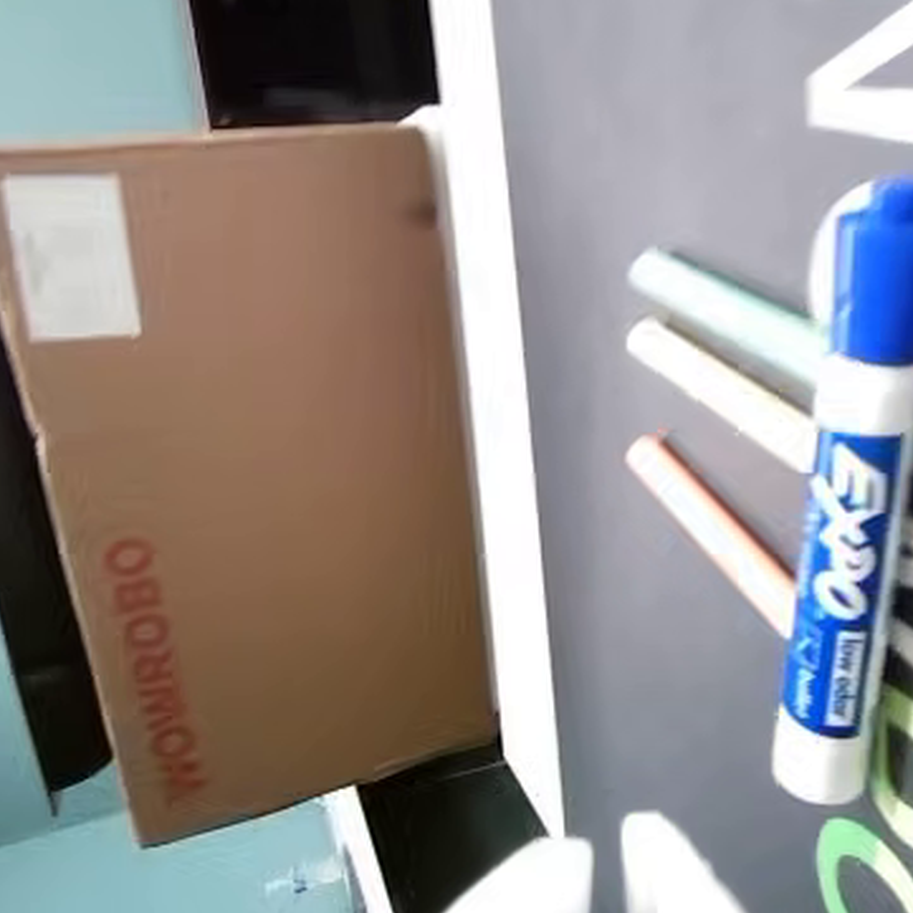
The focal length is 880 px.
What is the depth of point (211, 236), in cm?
41.3
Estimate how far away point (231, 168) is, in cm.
41.0
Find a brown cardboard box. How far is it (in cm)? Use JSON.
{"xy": [236, 474], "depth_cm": 44.7}
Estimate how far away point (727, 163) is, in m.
0.193
